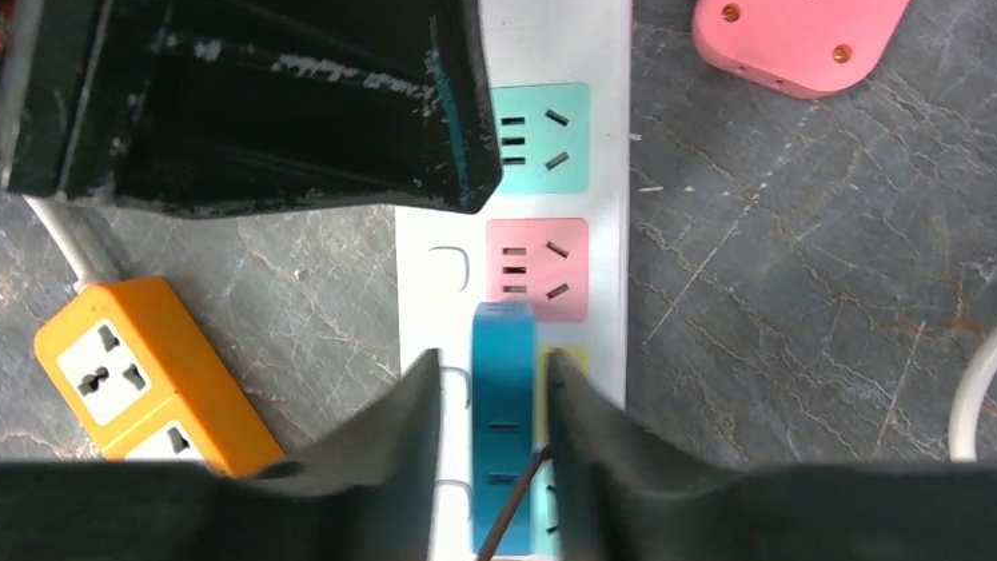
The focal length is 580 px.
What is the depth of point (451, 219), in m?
0.195
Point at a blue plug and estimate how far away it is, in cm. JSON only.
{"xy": [505, 373], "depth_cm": 14.9}
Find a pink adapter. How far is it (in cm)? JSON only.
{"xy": [805, 19], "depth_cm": 17.6}
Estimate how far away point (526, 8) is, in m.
0.180
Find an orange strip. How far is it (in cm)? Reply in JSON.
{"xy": [138, 373], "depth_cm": 23.5}
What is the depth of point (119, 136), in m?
0.065
